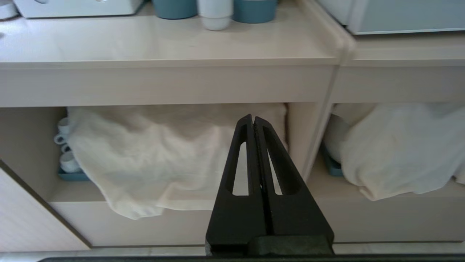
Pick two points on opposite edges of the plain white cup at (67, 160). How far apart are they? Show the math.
True span ≈ 7.3 cm
Endpoints: (63, 153), (73, 172)
Apparent span = sqrt((73 - 63)^2 + (172 - 153)^2) = 21 px
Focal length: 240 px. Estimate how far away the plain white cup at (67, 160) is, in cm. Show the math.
Depth = focal length * true span / apparent span = 240 * 7.3 / 21 = 83.4 cm
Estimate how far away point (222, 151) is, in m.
0.716
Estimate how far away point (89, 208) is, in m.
0.797
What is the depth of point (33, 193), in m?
0.720
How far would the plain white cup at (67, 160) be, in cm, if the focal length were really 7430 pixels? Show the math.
Depth = focal length * true span / apparent span = 7430 * 7.3 / 21 = 2582.8 cm
